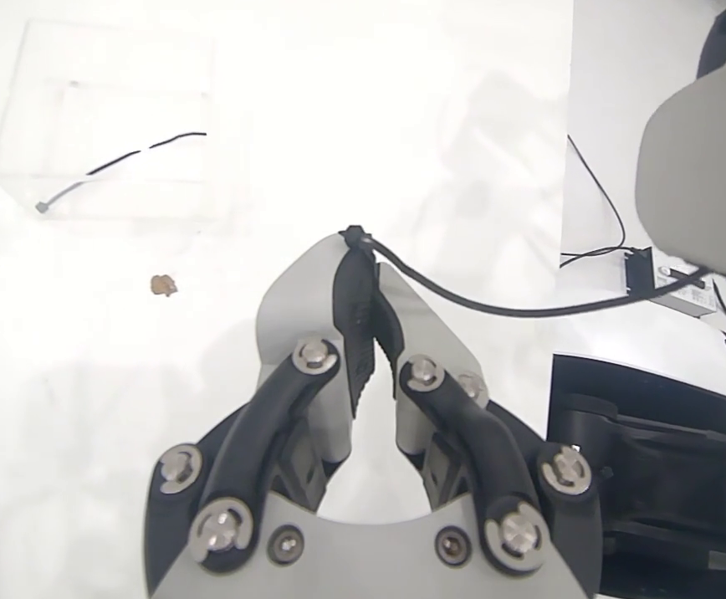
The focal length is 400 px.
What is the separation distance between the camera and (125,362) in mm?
200

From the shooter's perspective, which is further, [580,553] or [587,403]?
[587,403]

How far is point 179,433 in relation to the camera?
0.656 feet

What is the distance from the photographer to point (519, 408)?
0.25 metres

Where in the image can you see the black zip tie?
(495,309)

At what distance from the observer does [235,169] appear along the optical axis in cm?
24.0

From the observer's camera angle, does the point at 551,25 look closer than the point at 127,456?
No

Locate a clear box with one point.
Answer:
[120,49]

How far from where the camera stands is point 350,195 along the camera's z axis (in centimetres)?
25.7

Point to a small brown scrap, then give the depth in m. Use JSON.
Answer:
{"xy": [165, 283], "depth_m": 0.214}

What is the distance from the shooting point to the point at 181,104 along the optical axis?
0.783 feet

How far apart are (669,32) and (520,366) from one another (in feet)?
6.91

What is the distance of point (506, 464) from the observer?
0.07 metres

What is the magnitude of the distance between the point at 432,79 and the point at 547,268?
0.560 ft

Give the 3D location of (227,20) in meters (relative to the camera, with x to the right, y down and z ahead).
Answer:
(-0.096, -0.196, 0.262)

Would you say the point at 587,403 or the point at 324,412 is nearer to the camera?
the point at 324,412

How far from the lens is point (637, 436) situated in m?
0.65

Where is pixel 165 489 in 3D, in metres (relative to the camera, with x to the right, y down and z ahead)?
(-0.035, 0.034, 0.073)

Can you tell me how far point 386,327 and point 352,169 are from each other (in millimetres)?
185

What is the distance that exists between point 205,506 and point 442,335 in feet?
0.20
